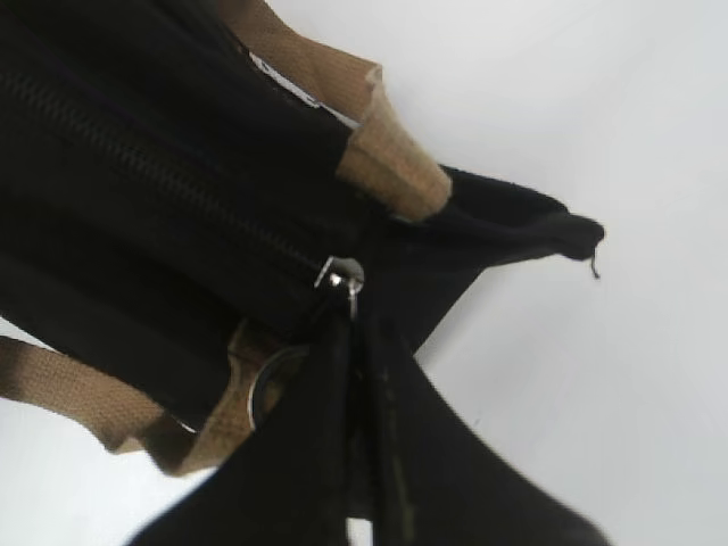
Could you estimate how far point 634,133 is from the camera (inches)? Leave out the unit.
12.1
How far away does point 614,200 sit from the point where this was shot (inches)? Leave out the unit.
12.0
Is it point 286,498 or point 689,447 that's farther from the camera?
point 689,447
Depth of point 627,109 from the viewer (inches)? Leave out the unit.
12.2
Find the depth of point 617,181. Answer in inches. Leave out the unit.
12.0
